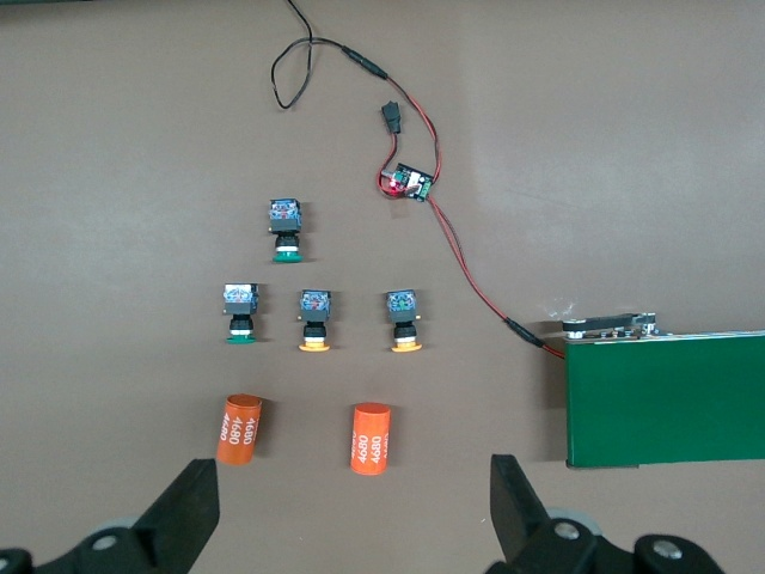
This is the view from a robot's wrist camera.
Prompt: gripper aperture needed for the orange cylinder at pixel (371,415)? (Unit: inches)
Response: I'd estimate 1.7 in.

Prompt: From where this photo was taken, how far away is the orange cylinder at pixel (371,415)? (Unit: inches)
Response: Looks like 22.9 in.

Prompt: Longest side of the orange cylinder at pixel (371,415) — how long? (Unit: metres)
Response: Estimated 0.087 m.

